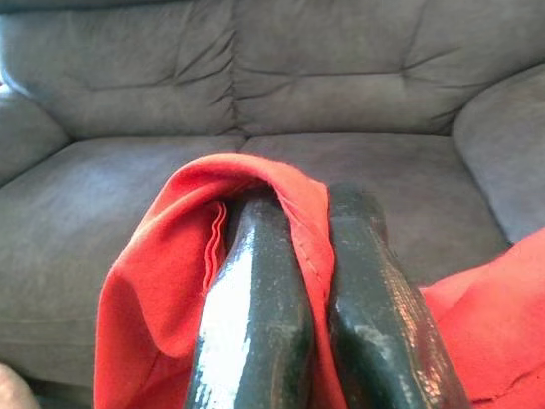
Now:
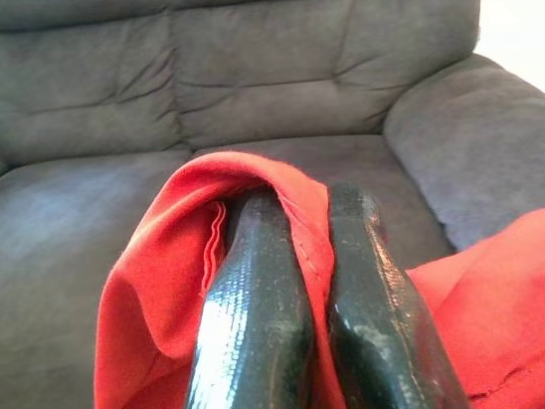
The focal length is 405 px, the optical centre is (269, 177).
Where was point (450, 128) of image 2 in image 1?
[532, 137]
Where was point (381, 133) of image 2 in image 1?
[449, 136]
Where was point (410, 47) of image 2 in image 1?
[492, 41]
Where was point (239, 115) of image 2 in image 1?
[296, 105]
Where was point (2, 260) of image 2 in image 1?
[53, 233]
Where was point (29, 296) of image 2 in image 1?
[74, 272]
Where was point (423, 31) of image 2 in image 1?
[510, 23]
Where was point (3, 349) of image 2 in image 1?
[48, 320]
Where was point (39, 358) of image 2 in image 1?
[79, 334]
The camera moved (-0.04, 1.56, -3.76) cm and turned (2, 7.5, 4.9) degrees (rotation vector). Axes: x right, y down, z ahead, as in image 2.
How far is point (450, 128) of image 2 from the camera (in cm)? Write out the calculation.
In image 1: (532, 137)
Lens distortion: small
With the camera's turn undone = (532, 137) rotated by (-2, -7.5, -4.9) degrees = (458, 135)
Shift in x = 458 - 450 = 8 px, too small to triangulate
Estimated depth: about 70.9 cm
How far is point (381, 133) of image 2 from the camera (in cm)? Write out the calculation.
In image 1: (449, 136)
Lens distortion: small
With the camera's turn undone = (449, 136) rotated by (-2, -7.5, -4.9) degrees = (385, 140)
Shift in y = 140 - 133 = 7 px, too small to triangulate
Estimated depth: about 92.6 cm
